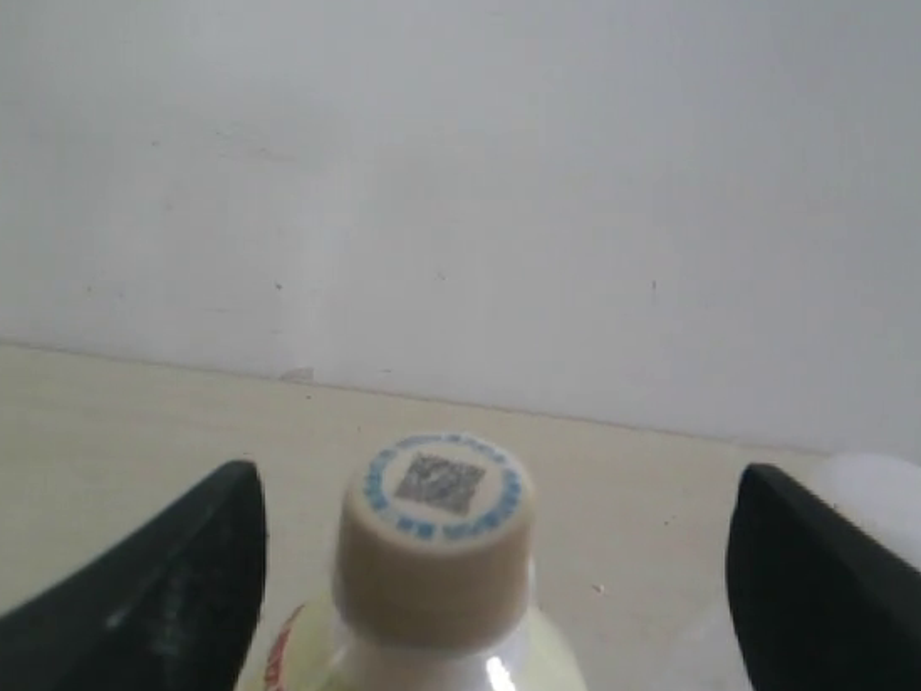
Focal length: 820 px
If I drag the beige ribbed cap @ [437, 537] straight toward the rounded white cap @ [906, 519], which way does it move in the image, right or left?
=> right
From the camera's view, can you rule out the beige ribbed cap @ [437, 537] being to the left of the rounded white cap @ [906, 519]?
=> no
